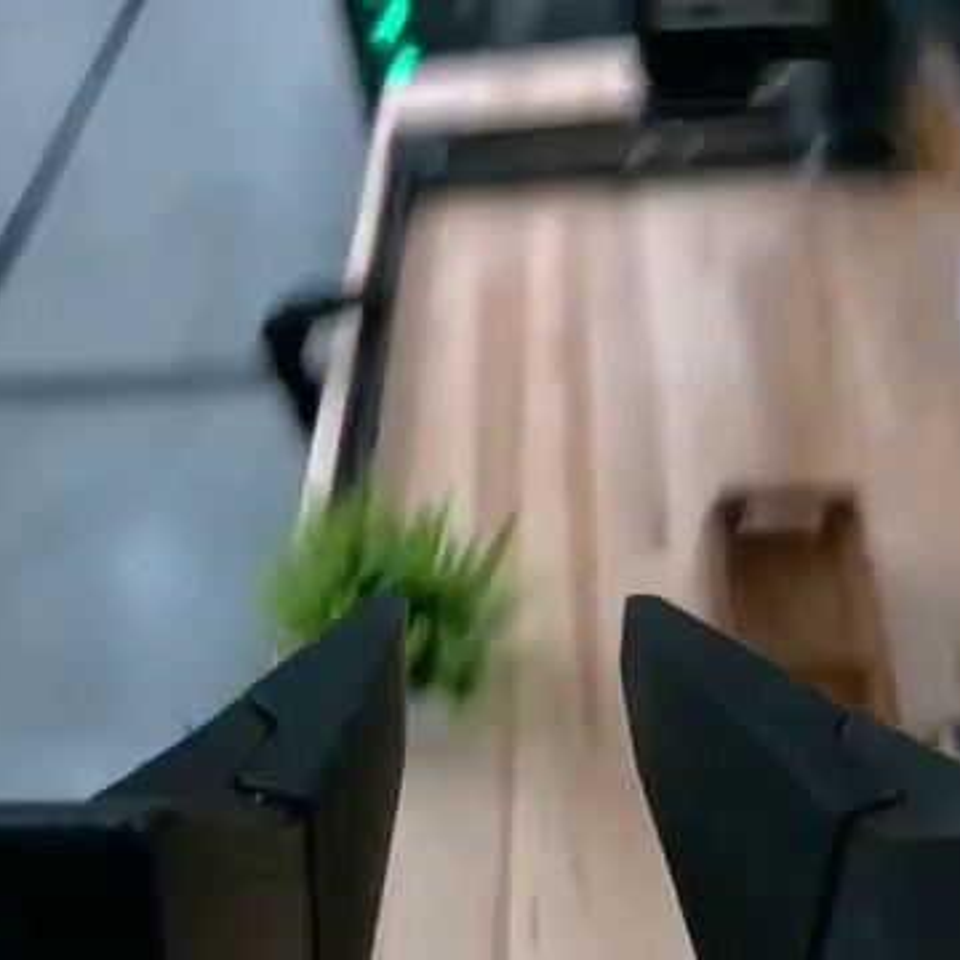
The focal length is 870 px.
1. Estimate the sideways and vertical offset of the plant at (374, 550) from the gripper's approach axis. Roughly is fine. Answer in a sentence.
In the tool frame, pointing the fingers straight at the plant at (374, 550) calls for a shift of 4 cm to the left and 9 cm down.
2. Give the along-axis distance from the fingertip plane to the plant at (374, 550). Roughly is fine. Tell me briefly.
23 cm or so.
